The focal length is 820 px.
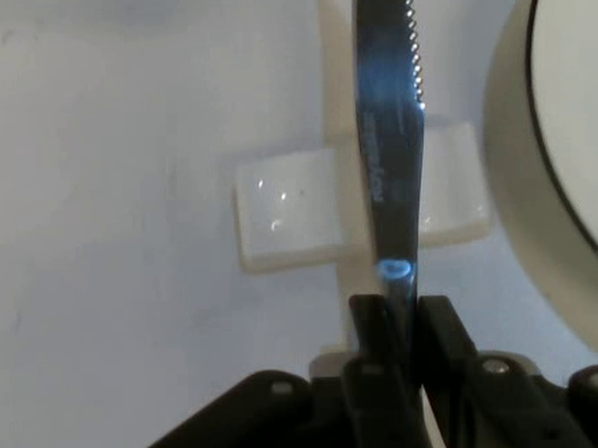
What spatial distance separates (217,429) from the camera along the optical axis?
4.80 inches

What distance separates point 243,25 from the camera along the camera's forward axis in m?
0.283

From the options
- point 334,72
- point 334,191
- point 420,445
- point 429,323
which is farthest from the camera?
point 334,72

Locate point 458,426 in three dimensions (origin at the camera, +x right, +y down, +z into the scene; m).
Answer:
(0.028, 0.035, 0.147)

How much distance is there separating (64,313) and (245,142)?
0.083 meters

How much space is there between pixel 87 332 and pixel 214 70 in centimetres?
9.8

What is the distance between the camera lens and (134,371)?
262mm

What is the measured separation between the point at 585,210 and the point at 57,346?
0.546ft

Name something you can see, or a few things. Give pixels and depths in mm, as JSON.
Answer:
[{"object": "knife", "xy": [388, 117], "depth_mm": 177}]

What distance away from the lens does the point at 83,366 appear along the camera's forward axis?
0.871 feet

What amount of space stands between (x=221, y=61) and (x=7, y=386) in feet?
0.425

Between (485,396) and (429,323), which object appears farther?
(429,323)

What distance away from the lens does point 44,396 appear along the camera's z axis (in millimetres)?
265

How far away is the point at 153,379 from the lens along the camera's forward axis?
0.261 m

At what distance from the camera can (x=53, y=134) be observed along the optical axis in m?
0.286

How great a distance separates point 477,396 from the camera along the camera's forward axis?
131 mm

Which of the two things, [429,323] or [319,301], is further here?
[319,301]

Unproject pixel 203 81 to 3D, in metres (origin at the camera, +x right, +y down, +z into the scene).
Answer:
(-0.033, -0.049, 0.281)
